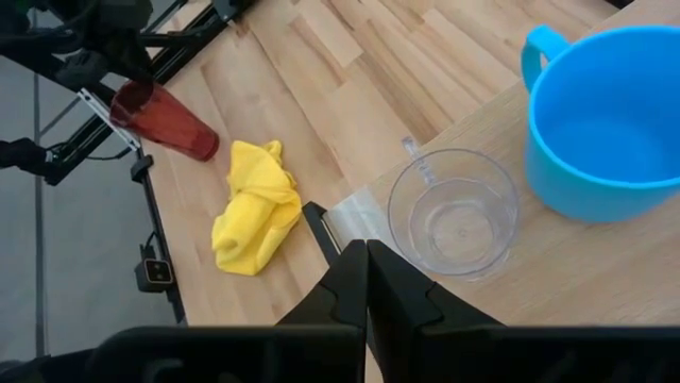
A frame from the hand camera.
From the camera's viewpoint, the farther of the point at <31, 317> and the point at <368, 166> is the point at <31, 317>.
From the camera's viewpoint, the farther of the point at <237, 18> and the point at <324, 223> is the point at <237, 18>.
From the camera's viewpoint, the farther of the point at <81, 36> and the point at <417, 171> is the point at <81, 36>.
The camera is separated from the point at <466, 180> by 10.8 inches.
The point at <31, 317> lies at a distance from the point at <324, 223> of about 112.5 inches.
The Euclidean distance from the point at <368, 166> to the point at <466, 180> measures 8.6 inches.
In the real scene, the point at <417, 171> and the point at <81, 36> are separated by 17.2 inches, point to point.
